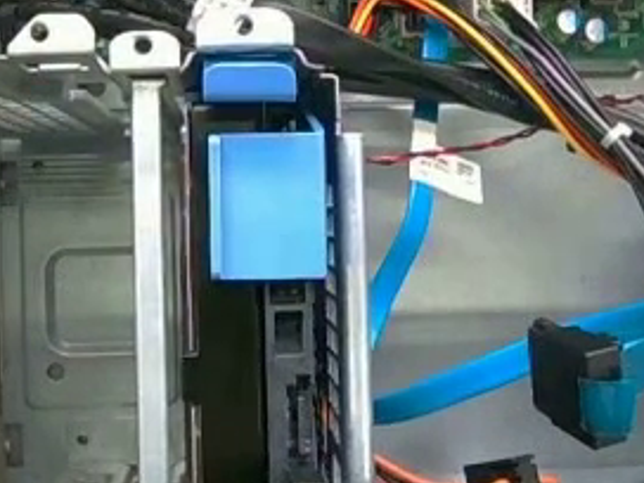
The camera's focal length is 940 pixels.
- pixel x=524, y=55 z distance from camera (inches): 10.5
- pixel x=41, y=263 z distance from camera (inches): 12.3
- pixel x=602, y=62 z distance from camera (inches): 12.6
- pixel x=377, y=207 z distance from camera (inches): 12.9
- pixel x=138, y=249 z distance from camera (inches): 6.6
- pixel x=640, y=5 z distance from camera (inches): 12.5
